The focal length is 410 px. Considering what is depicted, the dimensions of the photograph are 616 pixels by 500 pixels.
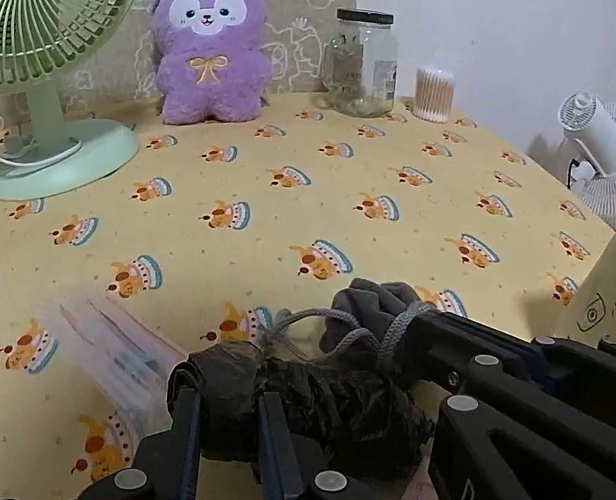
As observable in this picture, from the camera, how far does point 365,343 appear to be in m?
0.166

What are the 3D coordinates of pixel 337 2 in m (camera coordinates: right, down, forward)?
(0.061, -0.363, 0.524)

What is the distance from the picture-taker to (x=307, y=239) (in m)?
0.278

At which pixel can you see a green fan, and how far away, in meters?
(14, 5), 0.191 meters

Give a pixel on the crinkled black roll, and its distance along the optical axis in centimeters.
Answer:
[326, 409], 13.2 centimeters

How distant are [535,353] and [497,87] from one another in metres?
0.731

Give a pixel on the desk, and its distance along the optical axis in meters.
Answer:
[352,244], 0.278 meters

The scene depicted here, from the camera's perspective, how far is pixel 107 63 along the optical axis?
18.69 inches

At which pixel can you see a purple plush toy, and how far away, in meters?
(210, 45), 0.415 meters

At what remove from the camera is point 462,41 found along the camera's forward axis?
0.606 meters

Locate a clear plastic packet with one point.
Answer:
[114, 350]

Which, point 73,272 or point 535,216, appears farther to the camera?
point 535,216

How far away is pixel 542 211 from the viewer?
35.4 centimetres

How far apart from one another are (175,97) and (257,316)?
1.096 ft

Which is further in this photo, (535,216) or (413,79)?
(413,79)

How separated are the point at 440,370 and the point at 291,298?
12.5 cm

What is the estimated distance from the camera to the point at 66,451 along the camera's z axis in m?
0.138

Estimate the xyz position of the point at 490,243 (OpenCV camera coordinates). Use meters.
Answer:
(0.143, -0.008, 0.296)

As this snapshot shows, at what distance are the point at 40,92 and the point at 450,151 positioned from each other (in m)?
0.433

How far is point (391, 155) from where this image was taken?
1.353 feet

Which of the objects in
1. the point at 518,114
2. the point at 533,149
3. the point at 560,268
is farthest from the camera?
the point at 533,149

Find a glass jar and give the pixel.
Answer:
(362, 65)

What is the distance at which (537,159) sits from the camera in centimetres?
80.6
